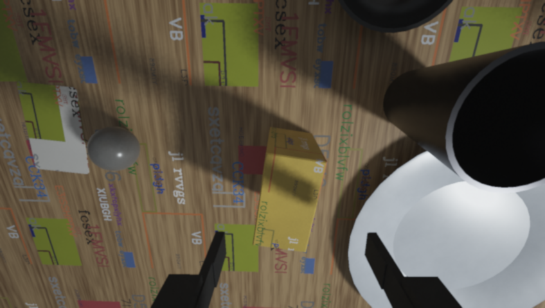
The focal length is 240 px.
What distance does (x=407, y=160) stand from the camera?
9.23 inches

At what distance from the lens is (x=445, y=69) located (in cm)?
14.3

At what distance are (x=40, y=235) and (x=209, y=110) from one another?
24.9 cm

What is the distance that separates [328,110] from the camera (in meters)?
0.221

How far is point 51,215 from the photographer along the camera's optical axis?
26.6cm

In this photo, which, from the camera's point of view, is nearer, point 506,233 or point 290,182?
point 290,182

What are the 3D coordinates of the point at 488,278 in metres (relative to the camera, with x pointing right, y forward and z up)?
(0.243, 0.273, -0.140)

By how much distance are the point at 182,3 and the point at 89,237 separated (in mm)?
266

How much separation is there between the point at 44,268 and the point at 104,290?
73mm

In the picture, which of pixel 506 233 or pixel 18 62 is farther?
pixel 506 233

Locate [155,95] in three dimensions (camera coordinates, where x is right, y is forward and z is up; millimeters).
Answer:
(-106, 221, 54)

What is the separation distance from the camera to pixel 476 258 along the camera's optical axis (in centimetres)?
26.4

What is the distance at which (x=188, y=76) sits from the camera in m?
0.215

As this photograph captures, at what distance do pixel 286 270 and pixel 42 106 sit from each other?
29.8 cm

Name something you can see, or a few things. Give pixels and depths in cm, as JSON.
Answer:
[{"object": "plate", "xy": [454, 237], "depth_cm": 25.6}, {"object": "box", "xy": [288, 190], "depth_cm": 16.2}, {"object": "ball", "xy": [113, 148], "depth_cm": 20.0}, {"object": "card", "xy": [54, 127], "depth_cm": 23.2}, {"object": "cup", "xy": [484, 119], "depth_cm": 17.2}]

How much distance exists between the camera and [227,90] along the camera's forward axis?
0.218 metres

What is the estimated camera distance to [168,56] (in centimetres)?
21.0

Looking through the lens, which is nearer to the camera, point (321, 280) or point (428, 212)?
point (428, 212)
